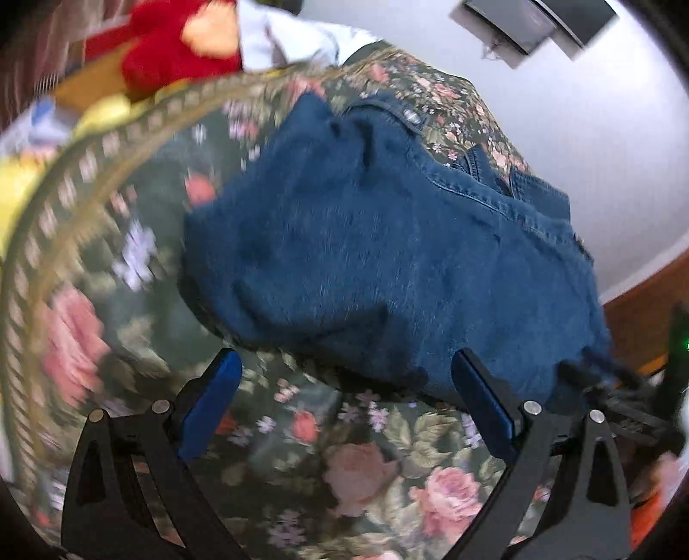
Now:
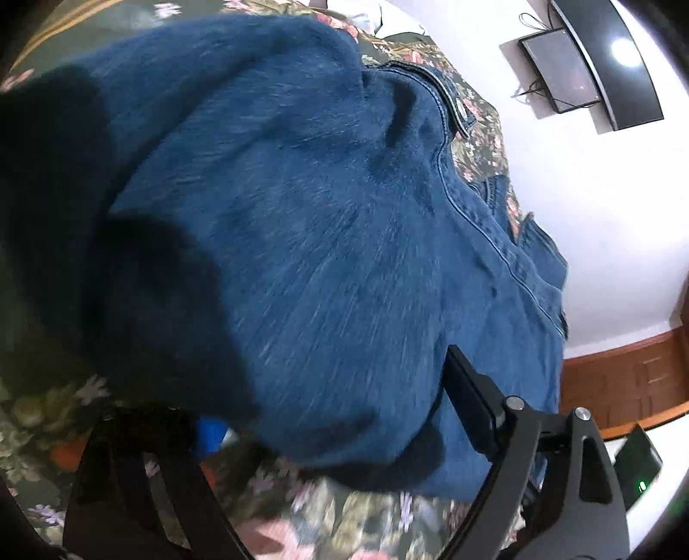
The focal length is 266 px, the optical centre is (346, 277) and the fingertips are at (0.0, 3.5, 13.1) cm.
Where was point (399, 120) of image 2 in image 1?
[369, 146]
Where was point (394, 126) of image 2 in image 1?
[367, 152]
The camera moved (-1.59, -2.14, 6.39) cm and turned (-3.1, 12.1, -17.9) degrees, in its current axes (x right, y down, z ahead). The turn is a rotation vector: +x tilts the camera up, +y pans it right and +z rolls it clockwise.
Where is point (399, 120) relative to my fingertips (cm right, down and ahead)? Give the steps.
In image 1: (369, 146)
Lens distortion: large, but it has little effect on this depth
With the camera's turn undone = (369, 146) rotated by (3.1, -12.1, 17.9) degrees = (356, 135)
Shift in x = 356 - 399 = -43 px
Pixels from centre = 356 - 346 = 10 px
Depth = (focal length * move right - pixels from centre * move ahead) / shift = (266 * (-1.59) - 10 * 6.39) / (-43) = (-422.94 - 63.9) / (-43) = -486.84 / (-43) = 11.3 cm
Right of the camera: about 2.6 cm
Down from the camera: about -7.8 cm
From the fingertips = (right, down, depth) - fingertips = (2.6, -7.8, 11.3) - (0.0, 3.5, 13.1) = (2.6, -11.3, -1.8) cm
Between the fingers? no
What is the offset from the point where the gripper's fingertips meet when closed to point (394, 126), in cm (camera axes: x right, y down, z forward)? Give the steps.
In image 1: (367, 152)
Lens distortion: large, but it has little effect on this depth
With the camera's turn undone = (367, 152) rotated by (3.1, -12.1, 17.9) degrees = (352, 140)
Shift in x = 352 - 394 = -42 px
Pixels from centre = 352 - 346 = 6 px
Depth = (focal length * move right - pixels from centre * move ahead) / shift = (266 * (-1.59) - 6 * 6.39) / (-42) = (-422.94 - 38.34) / (-42) = -461.28 / (-42) = 11.0 cm
Right of the camera: about 2.3 cm
Down from the camera: about -7.1 cm
From the fingertips = (right, down, depth) - fingertips = (2.3, -7.1, 11.0) - (0.0, 3.5, 13.1) = (2.3, -10.6, -2.1) cm
Between the fingers? no
